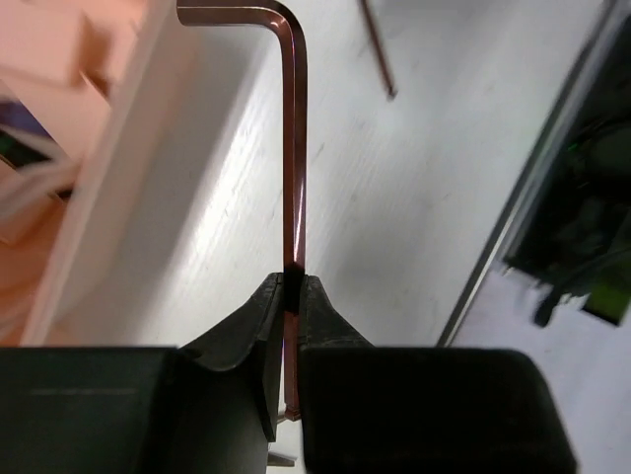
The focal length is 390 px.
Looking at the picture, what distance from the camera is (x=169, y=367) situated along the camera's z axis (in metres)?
0.036

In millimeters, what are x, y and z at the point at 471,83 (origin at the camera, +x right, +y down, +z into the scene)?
(119, -114, 279)

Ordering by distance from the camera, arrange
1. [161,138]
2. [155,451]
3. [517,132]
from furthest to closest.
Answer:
[517,132] → [161,138] → [155,451]

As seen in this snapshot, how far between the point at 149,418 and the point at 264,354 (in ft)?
0.150

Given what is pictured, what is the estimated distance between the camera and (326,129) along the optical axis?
0.276 metres

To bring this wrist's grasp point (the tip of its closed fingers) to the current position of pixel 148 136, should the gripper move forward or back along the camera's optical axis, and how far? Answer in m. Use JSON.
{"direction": "forward", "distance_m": 0.082}

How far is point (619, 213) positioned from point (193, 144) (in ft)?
1.060

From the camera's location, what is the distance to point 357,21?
0.267 m

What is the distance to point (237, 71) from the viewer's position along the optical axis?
26.6 cm

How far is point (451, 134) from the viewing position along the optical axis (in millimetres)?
283

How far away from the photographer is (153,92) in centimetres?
19.4

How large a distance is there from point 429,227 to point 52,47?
0.893ft

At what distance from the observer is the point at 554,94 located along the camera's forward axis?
0.285 meters

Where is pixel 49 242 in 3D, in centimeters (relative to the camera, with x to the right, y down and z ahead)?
(-17.7, 0.1, 26.3)

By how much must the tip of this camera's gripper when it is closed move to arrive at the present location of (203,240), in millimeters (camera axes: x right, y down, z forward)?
(-70, -17, 130)

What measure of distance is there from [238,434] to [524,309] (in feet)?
0.997

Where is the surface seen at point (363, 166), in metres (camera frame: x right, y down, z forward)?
(0.040, -0.054, 0.281)

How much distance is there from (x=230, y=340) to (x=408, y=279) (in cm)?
23.2

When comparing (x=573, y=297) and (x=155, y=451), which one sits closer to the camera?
(x=155, y=451)

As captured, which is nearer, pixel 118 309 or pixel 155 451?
pixel 155 451

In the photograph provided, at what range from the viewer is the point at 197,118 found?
0.878 feet

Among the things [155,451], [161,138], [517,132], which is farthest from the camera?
[517,132]

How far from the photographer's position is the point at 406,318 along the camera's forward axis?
0.984ft

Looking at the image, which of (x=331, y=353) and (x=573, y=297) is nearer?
(x=331, y=353)

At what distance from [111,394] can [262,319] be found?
66 mm

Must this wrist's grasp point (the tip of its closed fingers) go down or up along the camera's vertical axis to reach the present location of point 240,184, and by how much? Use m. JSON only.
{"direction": "up", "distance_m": 0.057}

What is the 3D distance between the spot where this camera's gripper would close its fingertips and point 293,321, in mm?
17
